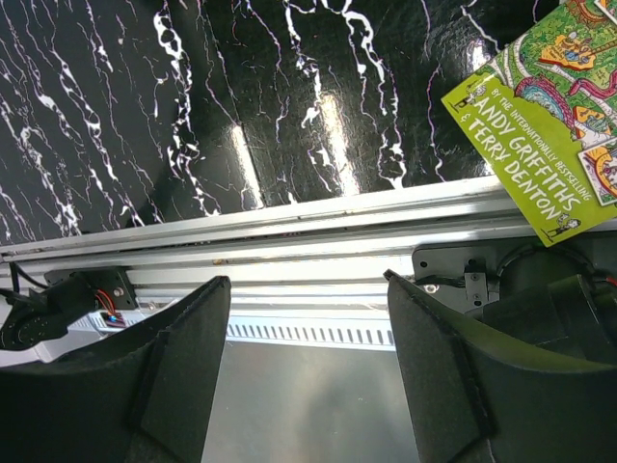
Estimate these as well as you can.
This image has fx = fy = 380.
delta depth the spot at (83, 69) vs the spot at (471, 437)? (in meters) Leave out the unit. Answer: 0.343
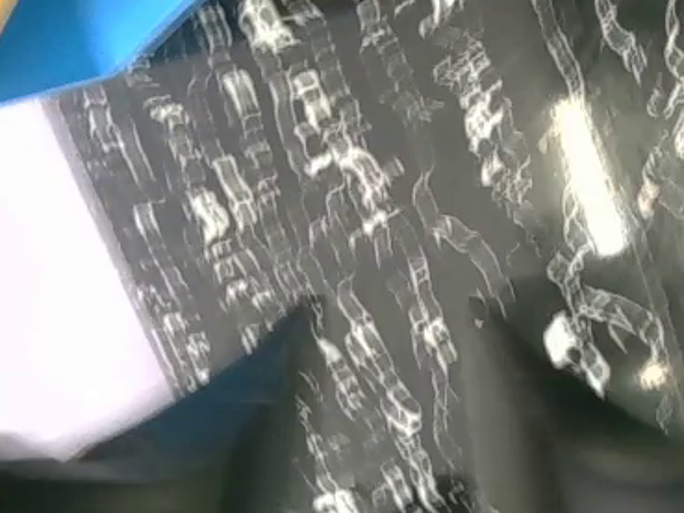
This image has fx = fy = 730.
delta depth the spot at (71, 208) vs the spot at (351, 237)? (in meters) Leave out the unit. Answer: 0.366
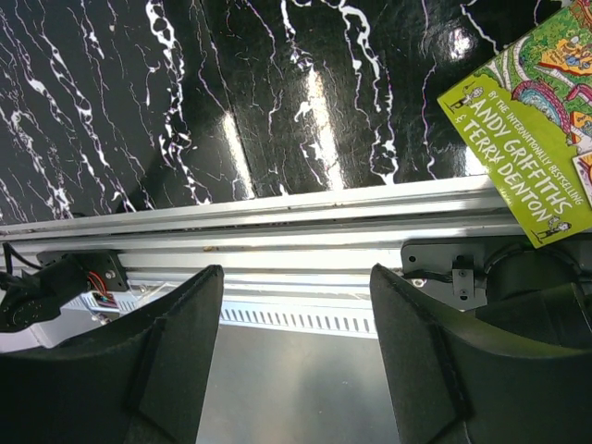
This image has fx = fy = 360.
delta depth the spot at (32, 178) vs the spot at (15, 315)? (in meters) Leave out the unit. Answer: 0.077
